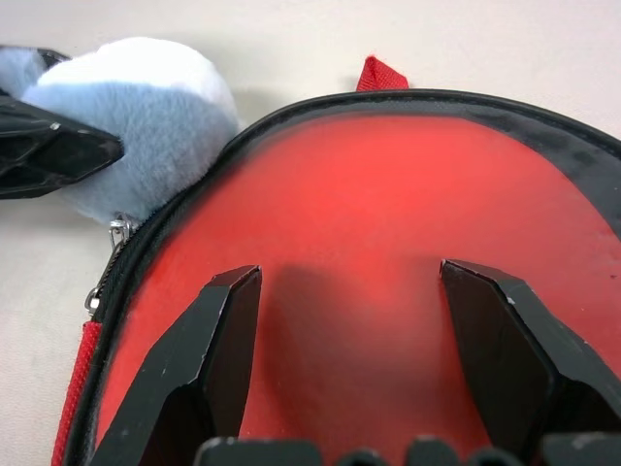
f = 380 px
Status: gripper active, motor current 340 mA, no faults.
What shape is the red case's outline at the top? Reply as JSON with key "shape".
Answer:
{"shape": "rounded"}
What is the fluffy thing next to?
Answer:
The red and black zipped case
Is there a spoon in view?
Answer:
No, there isn't.
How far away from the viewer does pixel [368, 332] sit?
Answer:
10.3 centimetres
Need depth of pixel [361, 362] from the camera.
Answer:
10.0 centimetres
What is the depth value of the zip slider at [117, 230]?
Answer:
13.2 centimetres
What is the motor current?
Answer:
The motor current is 340 mA.
